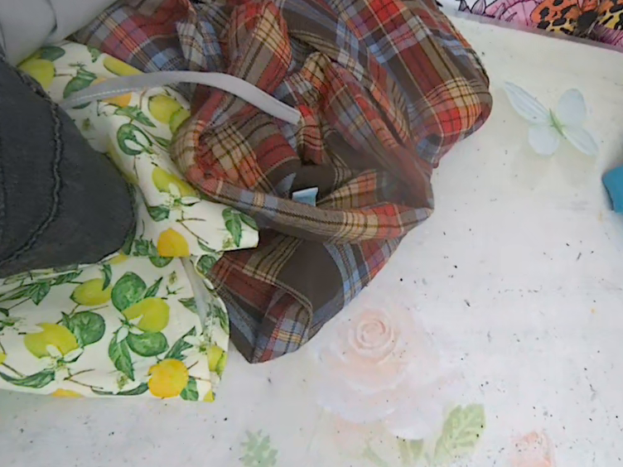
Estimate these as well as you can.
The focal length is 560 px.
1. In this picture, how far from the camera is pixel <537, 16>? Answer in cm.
Maybe 62.2 centimeters.
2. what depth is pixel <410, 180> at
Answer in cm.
Roughly 37.7 centimeters.
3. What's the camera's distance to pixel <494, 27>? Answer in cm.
The camera is 58.7 centimeters from pixel <494, 27>.
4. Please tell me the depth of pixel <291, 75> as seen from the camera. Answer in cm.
Looks like 40.7 centimeters.
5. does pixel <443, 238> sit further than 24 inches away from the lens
No.
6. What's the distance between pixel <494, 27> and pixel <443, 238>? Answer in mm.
Estimated: 262 millimeters.
